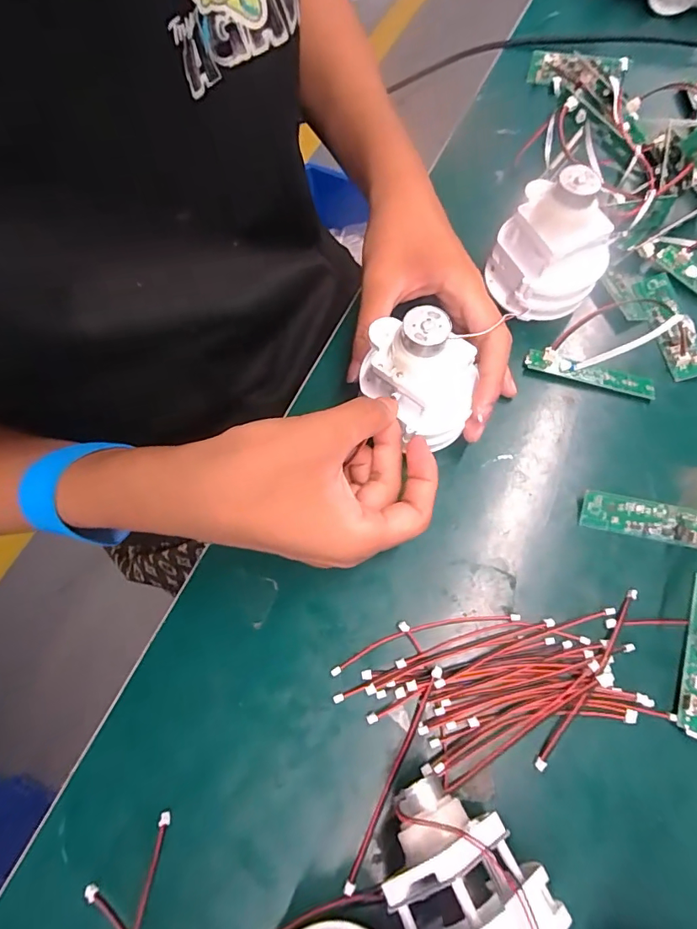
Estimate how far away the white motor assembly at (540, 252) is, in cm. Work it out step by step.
Edges: (563, 168), (562, 317)
Real size ≈ 9.6 cm
Apparent size = √((563 - 562)² + (317 - 168)²) = 149 px
Focal length ≈ 470 px
Distance from the camera = focal length × real size / apparent size = 470 × 9.6 / 149 = 30.3 cm
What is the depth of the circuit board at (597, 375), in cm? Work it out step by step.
Edges: (525, 356), (655, 391)
Real size ≈ 9.0 cm
Apparent size = √((655 - 525)² + (391 - 356)²) = 135 px
Distance from the camera = focal length × real size / apparent size = 470 × 9.0 / 135 = 31.3 cm
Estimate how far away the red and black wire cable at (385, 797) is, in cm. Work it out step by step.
Edges: (431, 678), (346, 895)
Real size ≈ 11.5 cm
Apparent size = √((431 - 346)² + (895 - 678)²) = 233 px
Distance from the camera = focal length × real size / apparent size = 470 × 11.5 / 233 = 23.2 cm
